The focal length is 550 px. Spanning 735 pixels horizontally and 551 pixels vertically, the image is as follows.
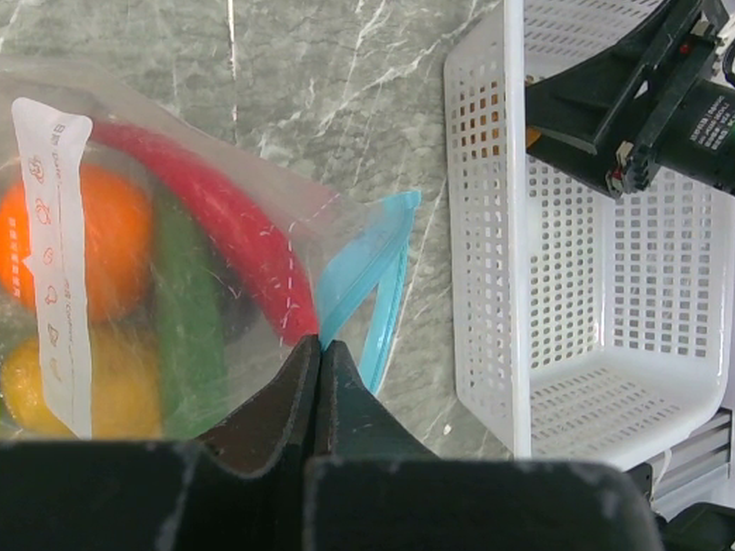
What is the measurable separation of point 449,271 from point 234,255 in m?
0.223

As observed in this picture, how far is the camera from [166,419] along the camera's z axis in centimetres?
25.2

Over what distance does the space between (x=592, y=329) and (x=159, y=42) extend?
445mm

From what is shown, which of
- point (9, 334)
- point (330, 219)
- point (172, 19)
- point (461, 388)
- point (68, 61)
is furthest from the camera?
point (461, 388)

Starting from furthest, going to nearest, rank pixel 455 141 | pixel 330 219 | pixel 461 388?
pixel 461 388 > pixel 455 141 > pixel 330 219

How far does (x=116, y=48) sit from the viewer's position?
297 mm

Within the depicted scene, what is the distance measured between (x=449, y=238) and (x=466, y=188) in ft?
0.186

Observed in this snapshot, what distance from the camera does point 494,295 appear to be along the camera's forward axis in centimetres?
35.6

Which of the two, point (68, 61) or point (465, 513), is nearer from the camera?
point (465, 513)

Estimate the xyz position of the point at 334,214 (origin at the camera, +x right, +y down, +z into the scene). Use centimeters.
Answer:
(-2.3, -4.1, 37.4)

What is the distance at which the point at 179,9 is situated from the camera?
31.3 cm

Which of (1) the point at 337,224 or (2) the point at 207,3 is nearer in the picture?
(2) the point at 207,3

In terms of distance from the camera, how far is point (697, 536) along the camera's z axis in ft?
1.514

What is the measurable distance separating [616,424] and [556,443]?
0.193 ft

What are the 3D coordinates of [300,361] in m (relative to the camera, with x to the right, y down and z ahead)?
(-0.015, 0.019, 0.122)

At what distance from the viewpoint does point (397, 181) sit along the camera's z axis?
407mm

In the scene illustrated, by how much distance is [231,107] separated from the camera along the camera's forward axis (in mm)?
335

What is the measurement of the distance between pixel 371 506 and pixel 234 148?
33.0 cm

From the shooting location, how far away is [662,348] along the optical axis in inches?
19.94

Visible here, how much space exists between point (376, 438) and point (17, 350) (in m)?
0.225

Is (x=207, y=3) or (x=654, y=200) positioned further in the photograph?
(x=654, y=200)

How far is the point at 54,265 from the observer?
0.689 feet

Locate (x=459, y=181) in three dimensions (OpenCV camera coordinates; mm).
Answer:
(66, -68, 402)
